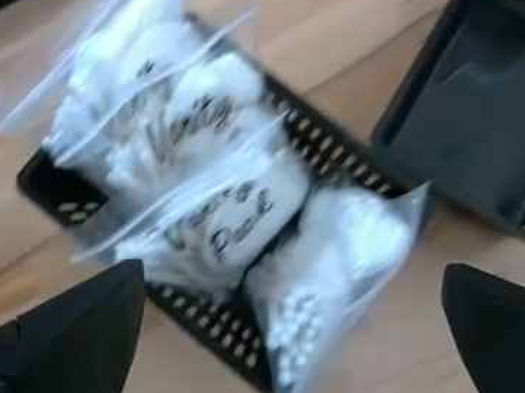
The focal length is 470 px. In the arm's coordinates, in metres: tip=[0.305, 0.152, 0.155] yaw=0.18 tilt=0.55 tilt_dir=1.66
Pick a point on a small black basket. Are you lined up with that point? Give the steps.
Small black basket: at (218, 334)
Spot straight below the gripper: (265, 289)
Offset right in the picture ≈ -0.021 m
Offset up in the picture ≈ -0.020 m
Picture right, in the arm's axes = (cos(yaw), sin(yaw)) = (cos(0.18), sin(0.18)) = (0.984, 0.179)
Picture up, in the arm's axes = (-sin(yaw), cos(yaw)) = (-0.179, 0.984)
Move = offset right · picture right + offset up · picture up = -0.021 · (0.984, 0.179) + (-0.020) · (-0.179, 0.984) = (-0.017, -0.023) m
New position = tip + move = (0.305, 0.152) + (-0.017, -0.023) = (0.288, 0.129) m
Length of the move = √((-0.017)² + (-0.023)²) = 0.029 m
Lined up (within 0.02 m)? 0.029 ≥ 0.02, so no
